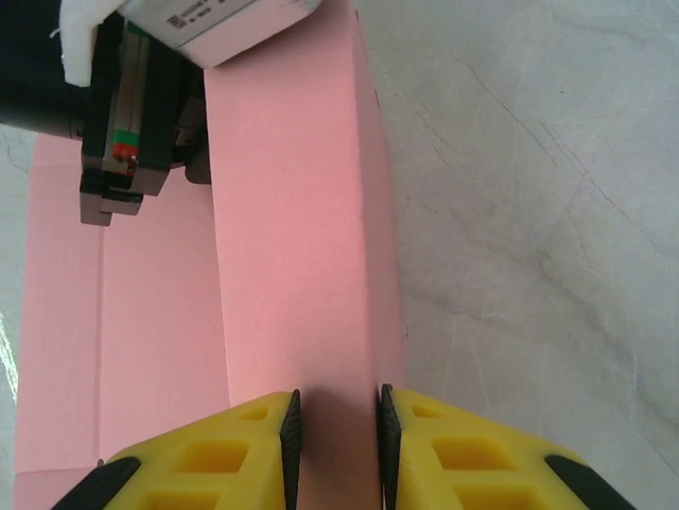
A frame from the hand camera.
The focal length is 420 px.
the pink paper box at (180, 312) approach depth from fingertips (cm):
10
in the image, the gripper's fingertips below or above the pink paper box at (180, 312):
below
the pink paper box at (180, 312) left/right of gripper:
left
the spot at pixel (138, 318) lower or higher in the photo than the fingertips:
higher
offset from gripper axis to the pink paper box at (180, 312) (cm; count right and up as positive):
-7, -4
